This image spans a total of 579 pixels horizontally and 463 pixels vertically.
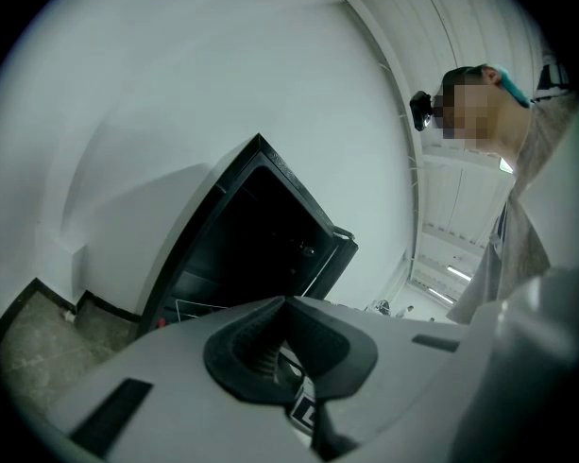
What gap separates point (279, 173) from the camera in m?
0.244

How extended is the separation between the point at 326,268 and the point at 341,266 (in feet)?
0.149

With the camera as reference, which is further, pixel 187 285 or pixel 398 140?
pixel 398 140

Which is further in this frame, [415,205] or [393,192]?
[415,205]

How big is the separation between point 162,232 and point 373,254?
1.959 metres

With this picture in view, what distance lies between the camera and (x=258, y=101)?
0.488m

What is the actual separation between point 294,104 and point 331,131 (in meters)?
0.283

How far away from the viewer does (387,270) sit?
7.461 feet

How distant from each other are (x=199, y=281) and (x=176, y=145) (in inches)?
21.36

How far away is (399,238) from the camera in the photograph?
204.4 cm

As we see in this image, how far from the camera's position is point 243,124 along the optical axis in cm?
49.7

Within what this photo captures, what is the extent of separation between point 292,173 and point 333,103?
0.834 m

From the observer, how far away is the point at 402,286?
4.599 m

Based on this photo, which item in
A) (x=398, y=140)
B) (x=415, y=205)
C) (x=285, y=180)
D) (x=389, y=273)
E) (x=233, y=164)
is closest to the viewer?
(x=233, y=164)

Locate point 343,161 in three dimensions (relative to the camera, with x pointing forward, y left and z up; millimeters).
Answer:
(866, -361, 470)

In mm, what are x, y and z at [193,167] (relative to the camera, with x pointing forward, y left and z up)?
(457, 369, 246)

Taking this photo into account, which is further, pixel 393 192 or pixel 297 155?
pixel 393 192

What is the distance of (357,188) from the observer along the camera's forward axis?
3.416 feet

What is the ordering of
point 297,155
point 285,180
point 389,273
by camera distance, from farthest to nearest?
point 389,273
point 297,155
point 285,180

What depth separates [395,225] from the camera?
5.736ft

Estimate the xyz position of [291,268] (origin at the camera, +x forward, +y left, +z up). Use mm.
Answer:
(463, -6, -124)

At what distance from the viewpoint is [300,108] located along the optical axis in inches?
23.36

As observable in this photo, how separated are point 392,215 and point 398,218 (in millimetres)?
276
